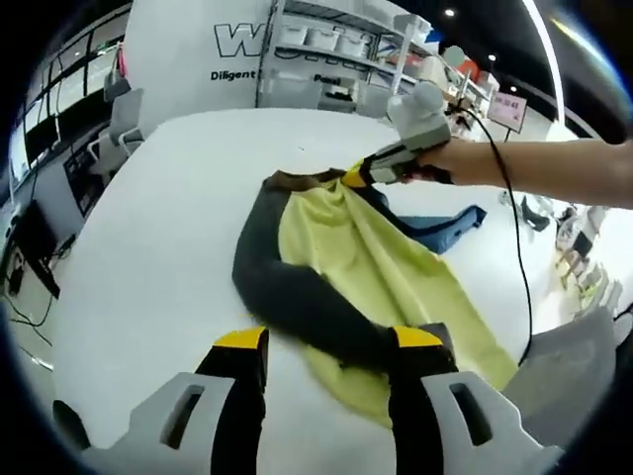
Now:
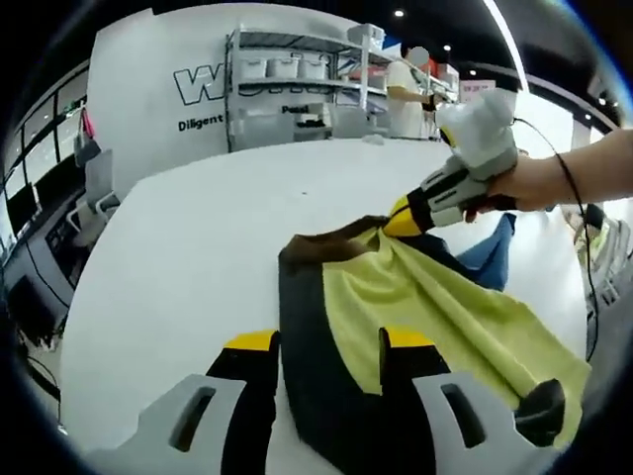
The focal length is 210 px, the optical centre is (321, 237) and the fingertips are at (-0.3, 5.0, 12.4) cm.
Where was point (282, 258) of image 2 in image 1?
[264, 184]
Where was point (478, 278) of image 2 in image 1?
[413, 236]
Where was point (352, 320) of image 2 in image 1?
[296, 229]
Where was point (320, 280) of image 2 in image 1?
[285, 201]
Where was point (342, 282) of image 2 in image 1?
[298, 204]
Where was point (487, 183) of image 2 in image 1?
[416, 153]
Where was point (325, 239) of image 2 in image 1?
[299, 177]
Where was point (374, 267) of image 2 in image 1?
[322, 198]
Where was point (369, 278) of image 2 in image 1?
[315, 204]
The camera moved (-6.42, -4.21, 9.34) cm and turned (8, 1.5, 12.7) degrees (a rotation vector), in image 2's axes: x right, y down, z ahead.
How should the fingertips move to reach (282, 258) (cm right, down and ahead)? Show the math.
Same point in image 1: (264, 184)
Lens distortion: too large to triangulate
Estimated depth ≈ 22.5 cm
Right of the camera = (x - centre x) × depth / focal length = (282 - 321) × 22.5 / 210 = -4.2 cm
Down from the camera = (y - centre y) × depth / focal length = (258 - 237) × 22.5 / 210 = 2.2 cm
From the fingertips = (right, down, depth) - fingertips = (-4.2, 2.2, 22.5) - (-0.3, 5.0, 12.4) = (-3.9, -2.8, 10.1) cm
Between the fingers? no
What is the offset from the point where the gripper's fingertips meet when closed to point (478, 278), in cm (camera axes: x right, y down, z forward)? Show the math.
Same point in image 1: (413, 236)
Lens distortion: too large to triangulate
Estimated depth ≈ 20.5 cm
Right of the camera ≈ 19.5 cm
Down from the camera ≈ 5.1 cm
From the fingertips = (right, down, depth) - fingertips = (19.5, 5.1, 20.5) - (-0.3, 5.0, 12.4) = (19.8, 0.1, 8.1) cm
Between the fingers? no
